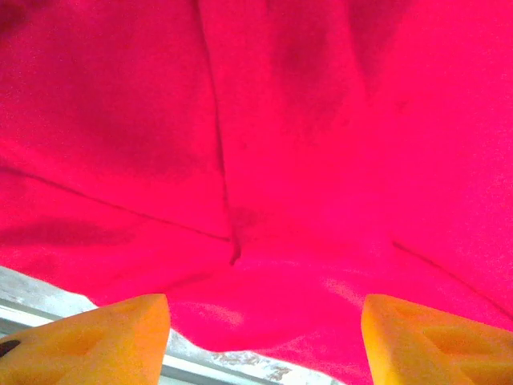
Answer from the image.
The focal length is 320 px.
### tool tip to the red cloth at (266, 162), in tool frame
0.1 cm to the right, 2.4 cm up and 6.1 cm forward

